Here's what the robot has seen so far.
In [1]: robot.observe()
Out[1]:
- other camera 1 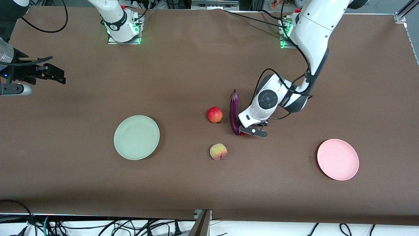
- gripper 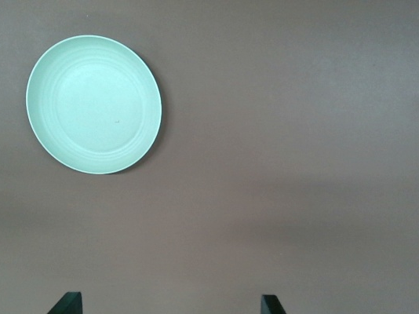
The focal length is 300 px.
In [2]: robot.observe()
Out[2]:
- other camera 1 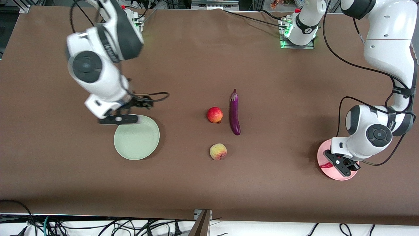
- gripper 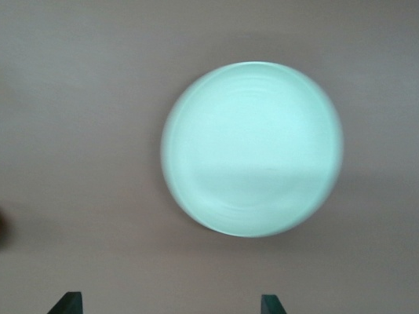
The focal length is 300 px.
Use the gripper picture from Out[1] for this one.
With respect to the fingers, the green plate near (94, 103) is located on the left.
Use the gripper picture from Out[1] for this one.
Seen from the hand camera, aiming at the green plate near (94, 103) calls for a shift up.
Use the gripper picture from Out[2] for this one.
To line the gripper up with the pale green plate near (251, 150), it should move 90 mm right and 83 mm up.
